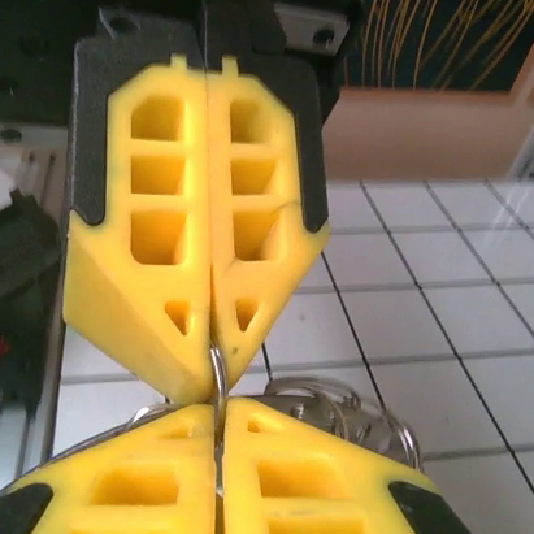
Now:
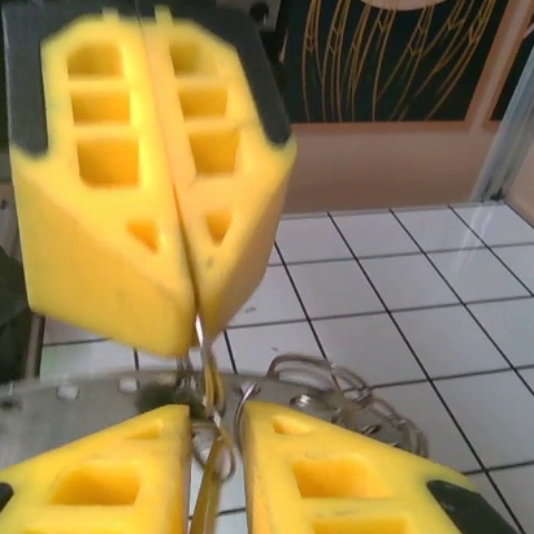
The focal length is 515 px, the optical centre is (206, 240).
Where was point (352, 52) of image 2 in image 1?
[398, 15]
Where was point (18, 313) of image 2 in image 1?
[48, 267]
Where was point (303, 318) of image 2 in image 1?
[332, 290]
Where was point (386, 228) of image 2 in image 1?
[420, 201]
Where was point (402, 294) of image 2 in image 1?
[433, 270]
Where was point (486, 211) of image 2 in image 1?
[524, 189]
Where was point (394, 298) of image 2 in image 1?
[425, 273]
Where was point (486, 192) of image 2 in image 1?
[525, 170]
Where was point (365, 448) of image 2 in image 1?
on the gripper
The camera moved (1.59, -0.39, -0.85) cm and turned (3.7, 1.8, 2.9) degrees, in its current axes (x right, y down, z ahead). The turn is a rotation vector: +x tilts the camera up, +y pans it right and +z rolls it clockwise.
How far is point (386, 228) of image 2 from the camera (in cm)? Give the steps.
In image 1: (420, 201)
Lens distortion: small
Corrected for the turn = (420, 201) rotated by (-3.7, -1.8, -2.9) degrees = (399, 224)
Parallax in x = 399 - 386 = 13 px
Pixels from centre = 399 - 206 = 193 px
Depth = (focal length * move right - pixels from centre * move ahead) / parallax = (515 * 1.59 - 193 * (-0.85)) / 13 = (818.85 - (-164.05)) / 13 = 982.9 / 13 = 75.6 cm
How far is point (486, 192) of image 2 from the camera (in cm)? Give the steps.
In image 1: (525, 170)
Lens distortion: small
Corrected for the turn = (525, 170) rotated by (-3.7, -1.8, -2.9) degrees = (498, 189)
Parallax in x = 498 - 486 = 12 px
Pixels from centre = 498 - 206 = 292 px
Depth = (focal length * move right - pixels from centre * move ahead) / parallax = (515 * 1.59 - 292 * (-0.85)) / 12 = (818.85 - (-248.2)) / 12 = 1067.05 / 12 = 88.9 cm
